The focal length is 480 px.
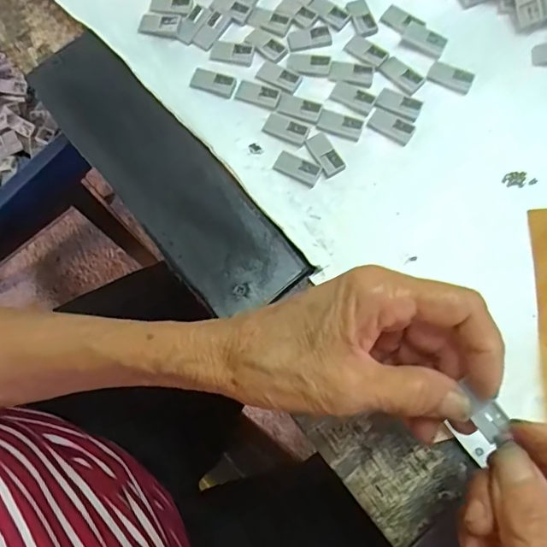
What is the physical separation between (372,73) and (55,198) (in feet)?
1.128

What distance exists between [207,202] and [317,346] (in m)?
0.124

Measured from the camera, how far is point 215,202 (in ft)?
0.898

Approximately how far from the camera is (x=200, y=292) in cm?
26.9

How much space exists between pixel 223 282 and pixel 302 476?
0.182 metres

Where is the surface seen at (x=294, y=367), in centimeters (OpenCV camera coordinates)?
(0.8, 3.7, 18.7)

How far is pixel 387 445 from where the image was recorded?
25.5 centimetres

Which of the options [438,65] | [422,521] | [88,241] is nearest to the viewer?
[422,521]

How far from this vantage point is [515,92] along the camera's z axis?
30.6 cm

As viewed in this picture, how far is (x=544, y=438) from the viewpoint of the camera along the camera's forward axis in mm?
183

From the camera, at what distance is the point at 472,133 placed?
29.8cm

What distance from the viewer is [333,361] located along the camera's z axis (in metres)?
0.184

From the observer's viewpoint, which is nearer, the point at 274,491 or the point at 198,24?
the point at 198,24

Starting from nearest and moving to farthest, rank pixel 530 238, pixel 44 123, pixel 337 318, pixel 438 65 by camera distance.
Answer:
pixel 337 318, pixel 530 238, pixel 438 65, pixel 44 123

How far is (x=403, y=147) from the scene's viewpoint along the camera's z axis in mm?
298

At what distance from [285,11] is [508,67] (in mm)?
150

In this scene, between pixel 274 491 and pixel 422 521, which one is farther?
pixel 274 491

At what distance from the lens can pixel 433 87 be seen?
307 millimetres

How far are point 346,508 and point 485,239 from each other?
216 millimetres

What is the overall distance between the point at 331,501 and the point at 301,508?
0.023 metres

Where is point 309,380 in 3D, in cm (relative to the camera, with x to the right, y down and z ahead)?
(1.4, 4.1, 18.5)

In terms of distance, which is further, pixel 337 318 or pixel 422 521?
pixel 422 521

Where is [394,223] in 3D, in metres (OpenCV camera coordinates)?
(0.072, -0.030, 0.284)
